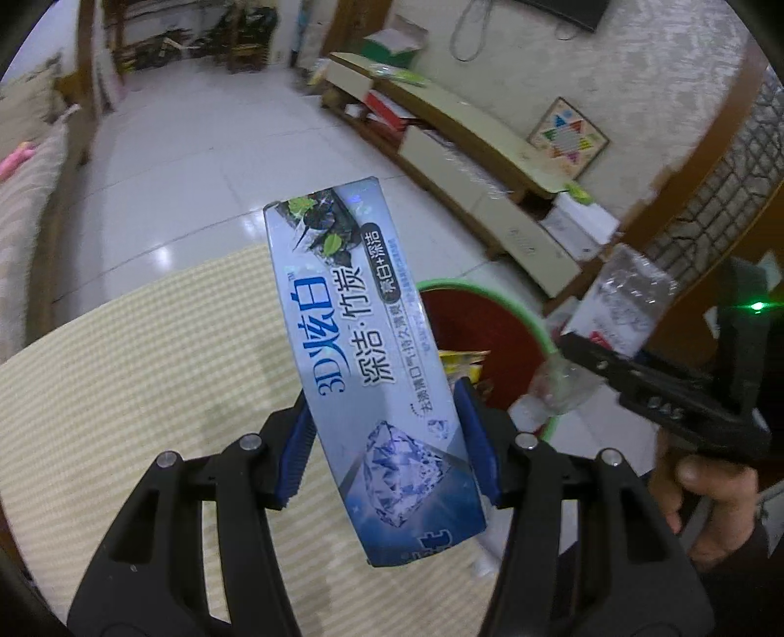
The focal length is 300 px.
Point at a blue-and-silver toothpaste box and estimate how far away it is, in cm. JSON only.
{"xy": [363, 343], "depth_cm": 10.1}
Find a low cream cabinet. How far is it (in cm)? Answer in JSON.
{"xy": [466, 128], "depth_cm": 99.7}
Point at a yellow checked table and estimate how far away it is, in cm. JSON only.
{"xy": [147, 392], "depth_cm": 20.1}
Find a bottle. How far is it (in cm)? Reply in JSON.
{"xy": [623, 304], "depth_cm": 14.8}
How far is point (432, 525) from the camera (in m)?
0.08
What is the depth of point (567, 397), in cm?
17.5
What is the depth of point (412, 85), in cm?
117.4
